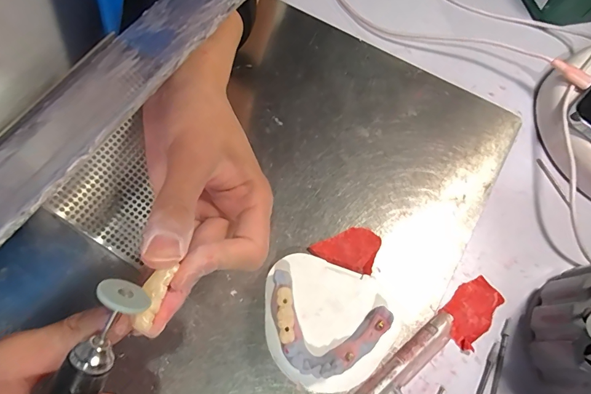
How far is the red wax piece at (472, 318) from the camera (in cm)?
22.7
